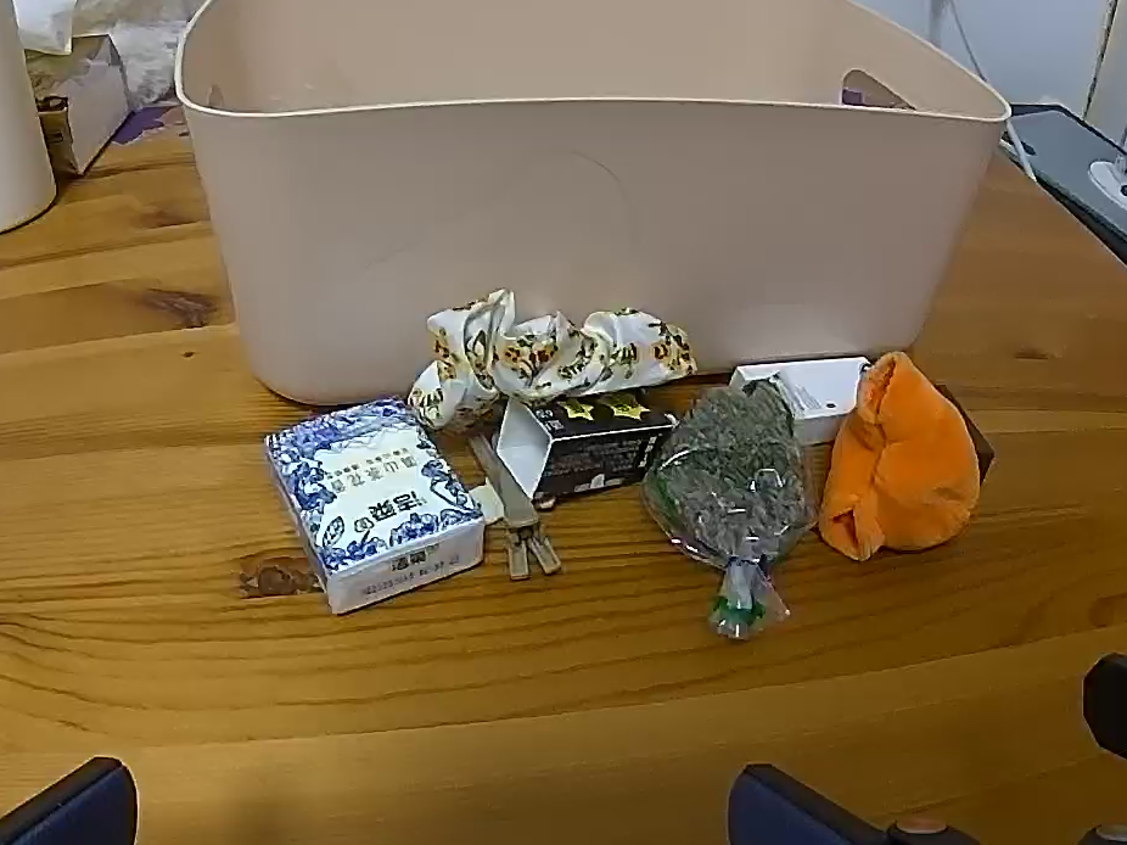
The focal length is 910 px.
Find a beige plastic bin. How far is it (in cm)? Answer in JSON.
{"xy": [410, 138], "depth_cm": 22.9}
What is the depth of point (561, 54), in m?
0.395
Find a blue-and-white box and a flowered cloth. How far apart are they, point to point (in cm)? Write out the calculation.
Blue-and-white box: pixel (383, 511), depth ≈ 25.5 cm
Flowered cloth: pixel (484, 352), depth ≈ 25.6 cm
Difference across the image ≈ 5.4 cm
Depth difference = 25.6 - 25.5 = 0.1 cm
Distance = sqrt(difference across the image^2 + depth difference^2) = sqrt(5.4^2 + 0.1^2) = 5.4 cm
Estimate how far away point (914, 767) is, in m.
0.220
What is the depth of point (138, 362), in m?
0.346
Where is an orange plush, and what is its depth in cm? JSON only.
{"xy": [904, 479], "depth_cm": 24.9}
